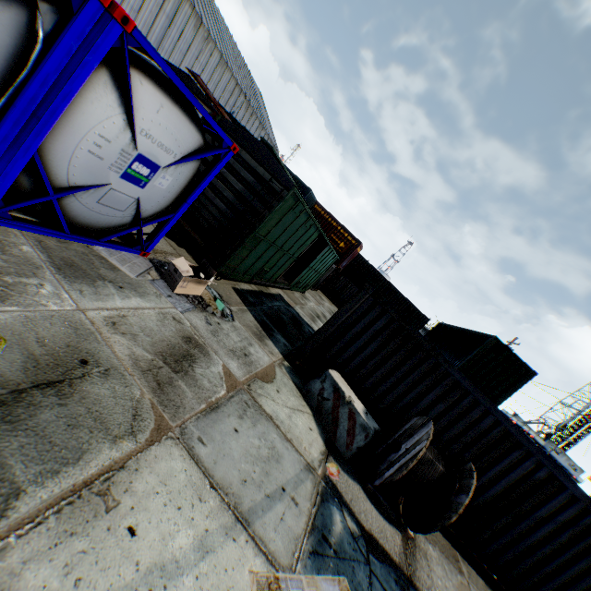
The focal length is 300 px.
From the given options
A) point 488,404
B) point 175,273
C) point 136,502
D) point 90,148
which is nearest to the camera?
point 136,502

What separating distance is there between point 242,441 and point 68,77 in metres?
4.92

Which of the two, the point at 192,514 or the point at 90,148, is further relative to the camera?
the point at 90,148

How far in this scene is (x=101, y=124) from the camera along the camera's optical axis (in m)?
3.92

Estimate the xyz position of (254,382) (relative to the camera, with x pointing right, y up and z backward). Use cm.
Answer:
(-80, -170, -577)

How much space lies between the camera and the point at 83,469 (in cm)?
247

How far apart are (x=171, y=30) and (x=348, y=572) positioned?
40489 millimetres

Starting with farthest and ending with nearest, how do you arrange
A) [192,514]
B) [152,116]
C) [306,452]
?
1. [306,452]
2. [152,116]
3. [192,514]

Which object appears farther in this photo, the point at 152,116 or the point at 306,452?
the point at 306,452

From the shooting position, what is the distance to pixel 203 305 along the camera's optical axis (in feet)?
22.2

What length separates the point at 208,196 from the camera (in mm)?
8578

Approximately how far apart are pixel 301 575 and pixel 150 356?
3.18 metres

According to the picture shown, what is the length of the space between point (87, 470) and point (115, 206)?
160 inches

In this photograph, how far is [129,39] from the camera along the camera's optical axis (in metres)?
3.43

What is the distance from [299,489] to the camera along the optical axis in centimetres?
434

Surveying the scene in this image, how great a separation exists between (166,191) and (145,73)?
193 cm

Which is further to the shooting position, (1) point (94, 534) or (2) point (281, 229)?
(2) point (281, 229)

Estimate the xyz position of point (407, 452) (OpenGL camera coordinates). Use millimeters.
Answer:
(2167, -3041, -5707)

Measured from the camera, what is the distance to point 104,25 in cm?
318

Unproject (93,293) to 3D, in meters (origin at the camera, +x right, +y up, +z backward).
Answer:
(-2.90, 0.03, -4.24)

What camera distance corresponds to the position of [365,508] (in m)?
5.31

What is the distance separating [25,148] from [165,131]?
1840 millimetres

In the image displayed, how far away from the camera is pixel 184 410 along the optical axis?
383 centimetres
